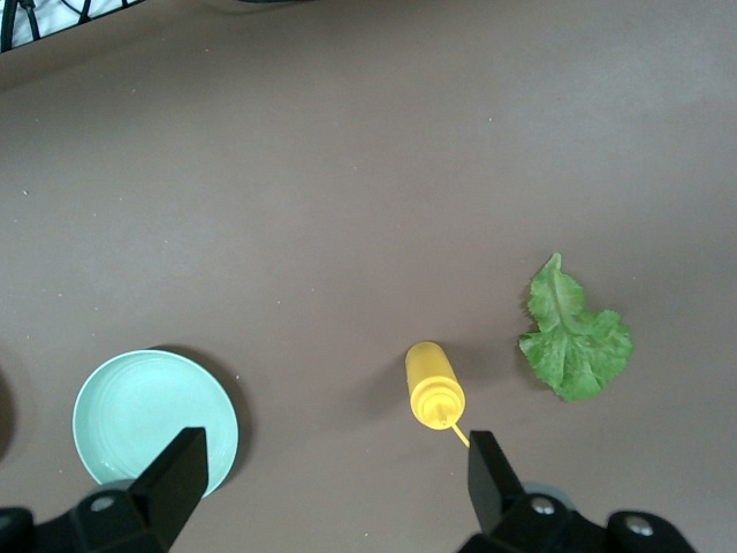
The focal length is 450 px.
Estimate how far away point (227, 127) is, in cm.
50.3
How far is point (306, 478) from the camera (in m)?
0.549
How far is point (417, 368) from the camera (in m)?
0.439
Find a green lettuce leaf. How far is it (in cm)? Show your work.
Location: (579, 350)
Edges: (530, 297), (610, 379)
Apparent size = √((610 − 530)² + (379 − 297)²) = 115 px
True size ≈ 13.5 cm
Depth = focal length × true size / apparent size = 450 × 13.5 / 115 = 52.8 cm
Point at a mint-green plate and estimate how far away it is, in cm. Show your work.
Location: (146, 394)
Edges: (73, 410), (237, 428)
Apparent size = √((237 − 73)² + (428 − 410)²) = 165 px
True size ≈ 19.6 cm
Depth = focal length × true size / apparent size = 450 × 19.6 / 165 = 53.5 cm
